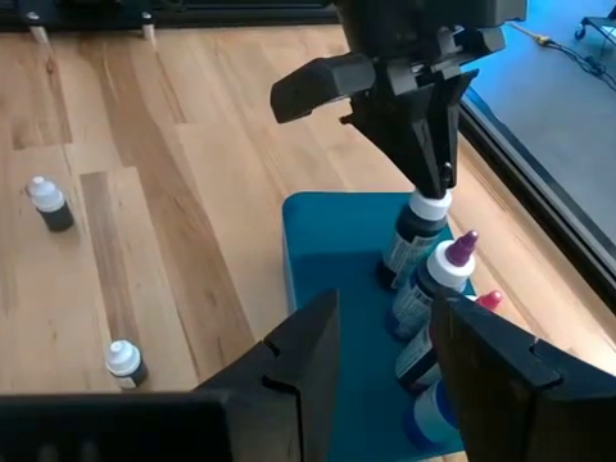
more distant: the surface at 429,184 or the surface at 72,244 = surface at 72,244
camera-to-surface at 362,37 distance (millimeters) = 236
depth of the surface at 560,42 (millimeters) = 2690
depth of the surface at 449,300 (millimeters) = 91
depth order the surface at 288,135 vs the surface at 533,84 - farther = surface at 533,84
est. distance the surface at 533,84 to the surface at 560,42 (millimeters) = 684
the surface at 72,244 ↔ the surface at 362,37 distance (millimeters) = 257
